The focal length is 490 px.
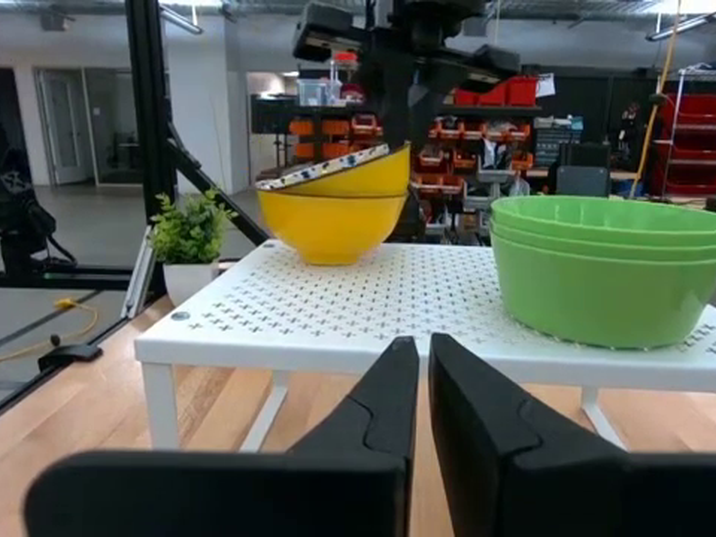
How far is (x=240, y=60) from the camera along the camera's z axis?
430.7 centimetres

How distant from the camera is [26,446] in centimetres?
40.9

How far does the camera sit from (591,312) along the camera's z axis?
0.228 metres

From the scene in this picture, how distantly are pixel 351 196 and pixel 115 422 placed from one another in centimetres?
30.5

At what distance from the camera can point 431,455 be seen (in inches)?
15.47

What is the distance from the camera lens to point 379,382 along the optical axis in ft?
0.257

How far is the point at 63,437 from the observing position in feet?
1.385

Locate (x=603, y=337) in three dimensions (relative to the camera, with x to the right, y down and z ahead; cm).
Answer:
(12.2, 3.4, 23.3)

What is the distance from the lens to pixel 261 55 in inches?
168.90

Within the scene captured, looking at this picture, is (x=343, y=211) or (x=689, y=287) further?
(x=343, y=211)

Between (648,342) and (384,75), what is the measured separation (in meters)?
0.267

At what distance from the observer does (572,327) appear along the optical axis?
0.770 ft

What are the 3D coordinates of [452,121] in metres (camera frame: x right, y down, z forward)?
(0.490, -0.757, 2.465)

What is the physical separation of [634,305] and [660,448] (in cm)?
25.7

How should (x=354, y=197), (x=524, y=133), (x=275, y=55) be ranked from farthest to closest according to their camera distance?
(x=275, y=55) → (x=524, y=133) → (x=354, y=197)

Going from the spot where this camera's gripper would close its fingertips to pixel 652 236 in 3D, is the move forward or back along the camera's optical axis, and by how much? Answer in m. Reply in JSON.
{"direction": "forward", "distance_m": 0.098}

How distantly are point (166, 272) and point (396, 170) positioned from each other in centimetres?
48.4

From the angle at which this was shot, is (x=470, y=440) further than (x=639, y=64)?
No

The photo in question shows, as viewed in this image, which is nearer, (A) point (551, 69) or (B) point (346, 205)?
(B) point (346, 205)

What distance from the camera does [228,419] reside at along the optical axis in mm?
448

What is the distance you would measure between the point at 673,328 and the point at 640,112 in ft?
16.562

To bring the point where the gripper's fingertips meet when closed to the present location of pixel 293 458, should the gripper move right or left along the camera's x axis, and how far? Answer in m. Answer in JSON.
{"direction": "left", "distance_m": 0.019}

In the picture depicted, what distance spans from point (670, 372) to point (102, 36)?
488.8 centimetres

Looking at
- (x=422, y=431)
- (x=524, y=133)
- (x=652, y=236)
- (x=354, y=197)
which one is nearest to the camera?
(x=652, y=236)

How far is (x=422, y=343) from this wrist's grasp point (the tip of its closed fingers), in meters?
0.133

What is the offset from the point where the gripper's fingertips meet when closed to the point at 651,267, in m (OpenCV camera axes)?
(0.118, -0.019, 0.103)

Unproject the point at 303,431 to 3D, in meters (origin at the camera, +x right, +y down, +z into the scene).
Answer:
(-0.048, 0.146, 0.431)
